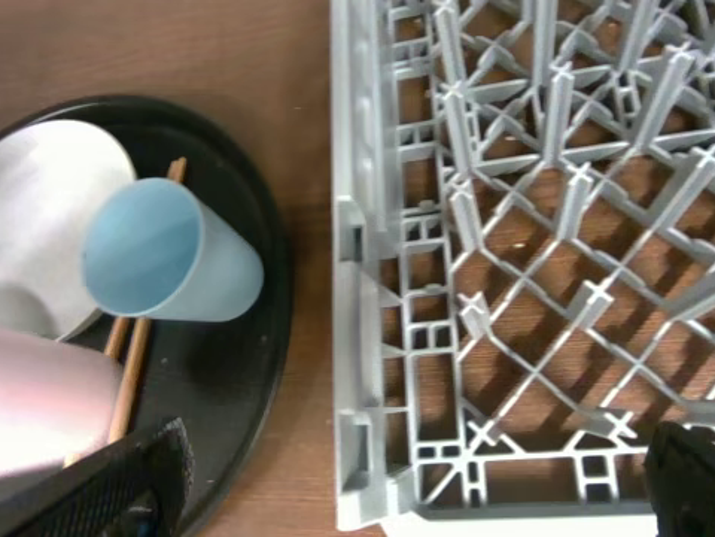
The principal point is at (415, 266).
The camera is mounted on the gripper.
(1) x, y, z in metres of the cup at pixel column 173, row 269 relative to the camera (x right, y down, z forward)?
Solution: (-0.156, 0.001, 0.311)
